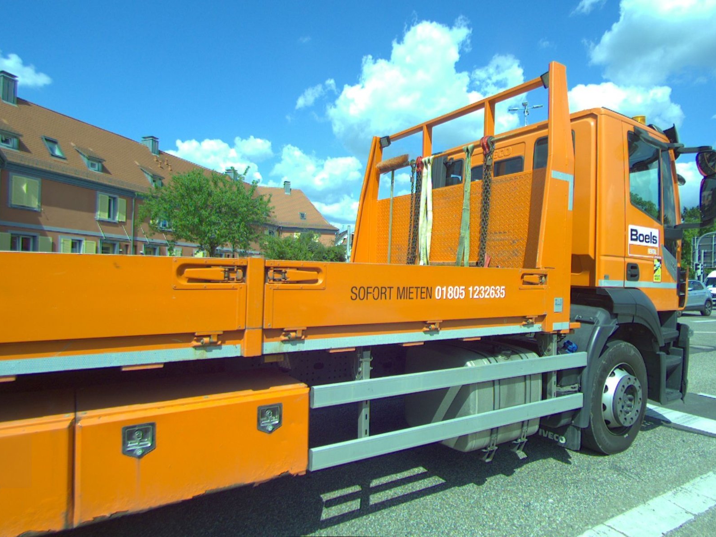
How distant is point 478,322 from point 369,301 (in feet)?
2.87

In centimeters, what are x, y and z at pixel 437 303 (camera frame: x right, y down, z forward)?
(46, 19, 254)

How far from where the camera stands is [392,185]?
500 cm

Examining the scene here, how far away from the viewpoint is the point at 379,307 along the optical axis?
2.31m

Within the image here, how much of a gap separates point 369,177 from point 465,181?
111cm

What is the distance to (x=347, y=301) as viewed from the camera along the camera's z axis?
220cm

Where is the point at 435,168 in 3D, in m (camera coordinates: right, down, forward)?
(0.88, -1.09, 5.04)

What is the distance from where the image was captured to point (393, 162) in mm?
4903

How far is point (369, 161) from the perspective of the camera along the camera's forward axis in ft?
17.1

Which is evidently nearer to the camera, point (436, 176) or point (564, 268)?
point (564, 268)

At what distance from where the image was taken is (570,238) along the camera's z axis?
3.86 m

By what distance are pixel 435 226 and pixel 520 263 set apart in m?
1.08

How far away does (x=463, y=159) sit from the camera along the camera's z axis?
13.5 ft

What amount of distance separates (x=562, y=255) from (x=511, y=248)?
0.59 m

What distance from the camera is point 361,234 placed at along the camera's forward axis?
527 cm

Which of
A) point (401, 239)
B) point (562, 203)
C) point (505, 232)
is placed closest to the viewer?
point (562, 203)

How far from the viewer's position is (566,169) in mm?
3864

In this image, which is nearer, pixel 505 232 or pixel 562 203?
pixel 562 203

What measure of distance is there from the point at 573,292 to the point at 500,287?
1.49 metres

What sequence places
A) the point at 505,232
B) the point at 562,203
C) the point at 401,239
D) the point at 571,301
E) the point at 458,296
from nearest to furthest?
1. the point at 458,296
2. the point at 562,203
3. the point at 505,232
4. the point at 571,301
5. the point at 401,239

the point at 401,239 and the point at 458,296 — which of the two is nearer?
the point at 458,296

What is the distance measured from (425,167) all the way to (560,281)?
1.67m

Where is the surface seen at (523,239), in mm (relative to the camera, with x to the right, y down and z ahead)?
(1327, -221, 3596)
